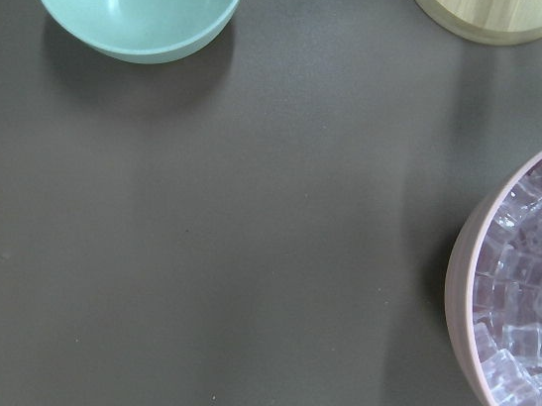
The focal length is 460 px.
How far is the surface at (x=232, y=160) to the surface at (x=275, y=402)? -> around 6.7 inches
I'd like to know the distance between the surface at (x=170, y=113) and the surface at (x=350, y=203). -> around 5.6 inches
the camera and the surface at (x=232, y=160) less than 5.3 inches apart? Reply YES or NO. -> NO
What's the depth to the surface at (x=393, y=382)? -> around 12.4 inches
